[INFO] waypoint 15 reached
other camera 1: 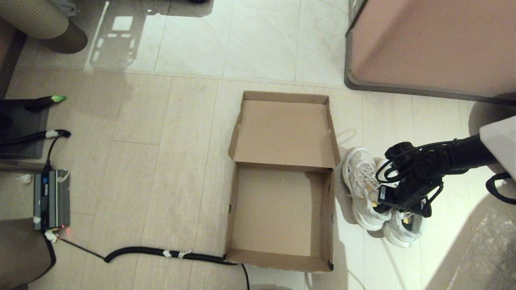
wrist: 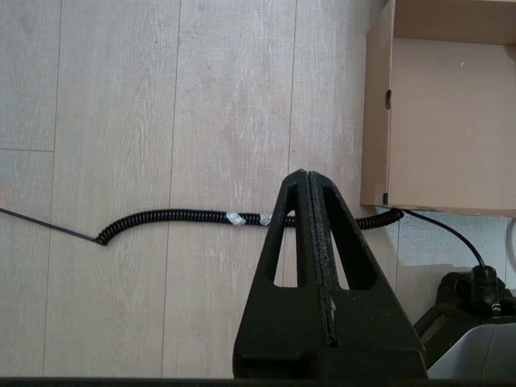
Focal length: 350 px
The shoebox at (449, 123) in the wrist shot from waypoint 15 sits 632mm from the camera.
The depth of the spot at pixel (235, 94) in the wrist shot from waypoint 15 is 644mm.
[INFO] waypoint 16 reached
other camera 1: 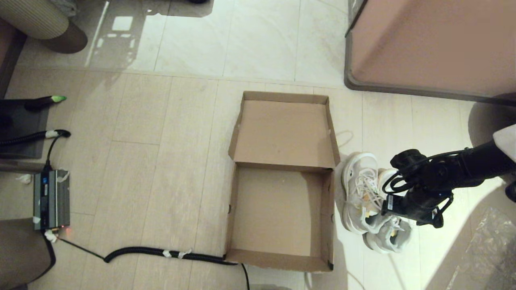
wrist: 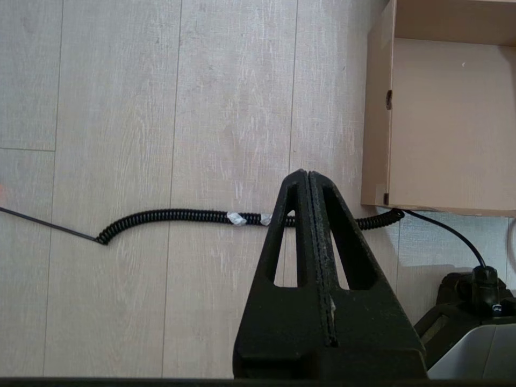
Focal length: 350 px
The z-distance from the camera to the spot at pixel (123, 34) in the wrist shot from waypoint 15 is 645mm.
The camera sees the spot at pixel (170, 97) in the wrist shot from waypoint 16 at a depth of 644mm.
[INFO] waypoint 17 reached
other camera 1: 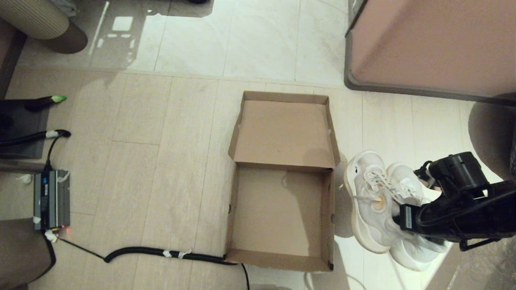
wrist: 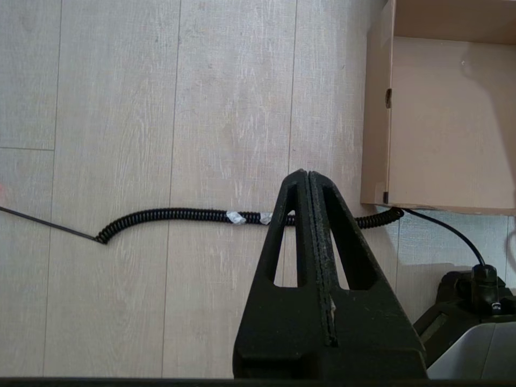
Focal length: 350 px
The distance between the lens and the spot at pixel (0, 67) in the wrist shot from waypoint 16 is 641mm.
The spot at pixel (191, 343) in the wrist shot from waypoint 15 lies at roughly 631mm from the camera.
